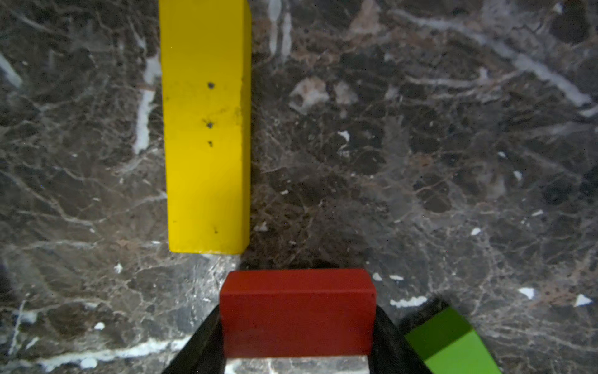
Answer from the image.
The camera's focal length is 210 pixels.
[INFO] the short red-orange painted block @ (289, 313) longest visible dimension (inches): 2.3
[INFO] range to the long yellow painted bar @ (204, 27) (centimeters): 7.4
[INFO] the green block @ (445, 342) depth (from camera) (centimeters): 9.0
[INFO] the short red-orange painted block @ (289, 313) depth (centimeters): 7.9
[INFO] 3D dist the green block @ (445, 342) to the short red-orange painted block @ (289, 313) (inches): 2.8
